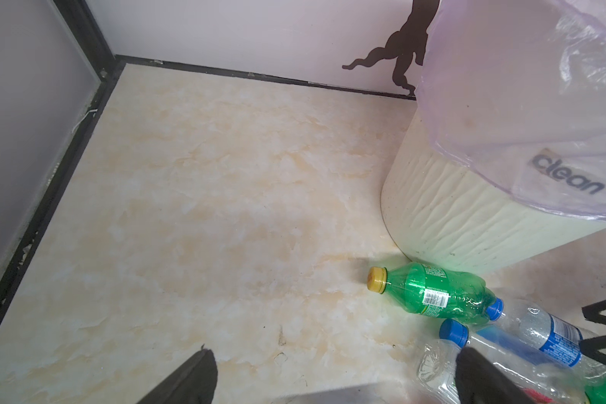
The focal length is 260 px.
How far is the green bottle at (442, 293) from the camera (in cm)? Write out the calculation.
True size ≈ 16.7 cm
Endpoints: (368, 277), (493, 304)
Apparent size = √((493 - 368)² + (304 - 277)²) = 128 px
Depth = focal length · true size / apparent size = 260 · 16.7 / 128 = 33.9 cm
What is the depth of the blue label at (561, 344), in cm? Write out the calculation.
True size ≈ 4.7 cm
Endpoints: (555, 359), (571, 324)
Apparent size = √((571 - 555)² + (359 - 324)²) = 38 px
Depth = focal length · true size / apparent size = 260 · 4.7 / 38 = 32.2 cm
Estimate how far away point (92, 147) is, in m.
0.378
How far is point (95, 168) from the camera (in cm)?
36.4
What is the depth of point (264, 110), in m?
0.481
